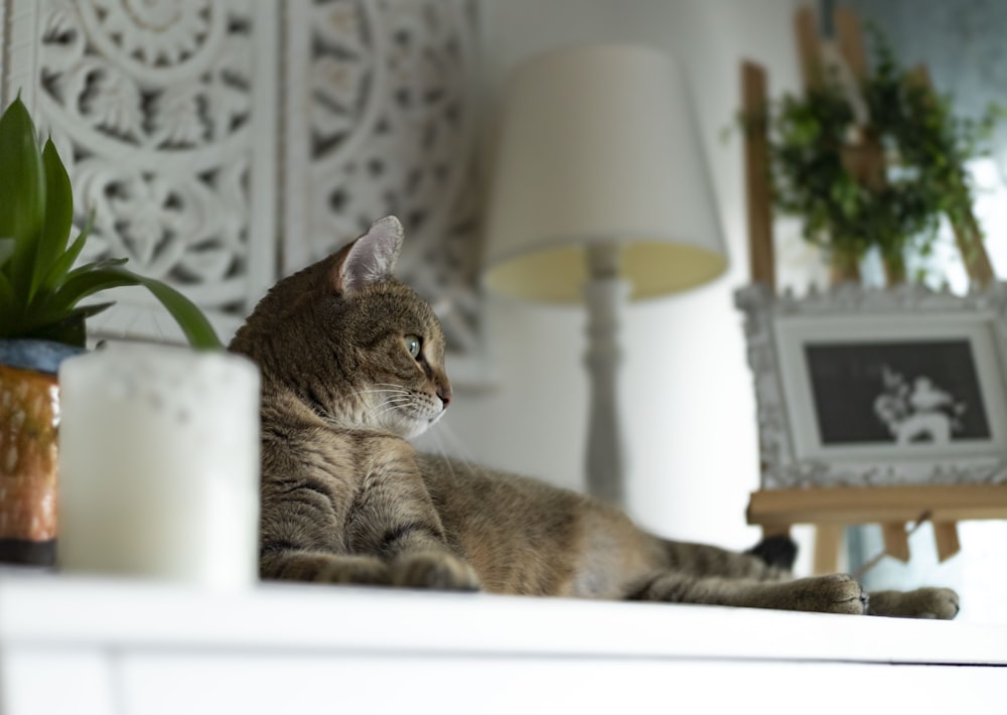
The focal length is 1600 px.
Seen from the camera, the white pillar candle lies at a depth of 825 mm.
Seen from the camera, the cat at (440, 504) lies at a depth of 1082 mm.
The estimated width of the cat at (440, 504) is 172 mm.
For the white pillar candle, the width is 103 mm.
